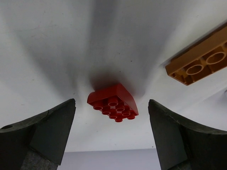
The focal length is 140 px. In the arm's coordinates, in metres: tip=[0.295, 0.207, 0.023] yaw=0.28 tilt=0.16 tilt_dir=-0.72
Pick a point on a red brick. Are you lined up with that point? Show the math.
Red brick: at (117, 96)
Spot straight below the gripper: (111, 101)
Offset right in the image: about 0.006 m
Offset up in the image: about 0.021 m
Image right, in the arm's axes = (cos(yaw), sin(yaw)) = (cos(0.28), sin(0.28)) = (0.961, 0.276)
Image up, in the arm's axes = (-sin(yaw), cos(yaw)) = (-0.276, 0.961)
Move = offset right * image right + offset up * image up = 0.006 * (0.961, 0.276) + 0.021 * (-0.276, 0.961) = (0.000, 0.022) m
Target = tip + move = (0.295, 0.207) + (0.000, 0.022) = (0.295, 0.229) m
Distance to move = sqrt(0.000^2 + 0.022^2) = 0.022 m
Lined up (within 0.02 m)? 0.022 >= 0.02, so no
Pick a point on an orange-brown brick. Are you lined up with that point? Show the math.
Orange-brown brick: at (198, 62)
Spot straight below the gripper: (111, 101)
Offset right in the image: about 0.070 m
Offset up in the image: about 0.054 m
Image right, in the arm's axes = (cos(yaw), sin(yaw)) = (cos(0.28), sin(0.28)) = (0.961, 0.276)
Image up, in the arm's axes = (-sin(yaw), cos(yaw)) = (-0.276, 0.961)
Move = offset right * image right + offset up * image up = 0.070 * (0.961, 0.276) + 0.054 * (-0.276, 0.961) = (0.052, 0.071) m
Target = tip + move = (0.295, 0.207) + (0.052, 0.071) = (0.347, 0.278) m
Distance to move = sqrt(0.052^2 + 0.071^2) = 0.088 m
Lined up (within 0.02 m)? 0.088 >= 0.02, so no
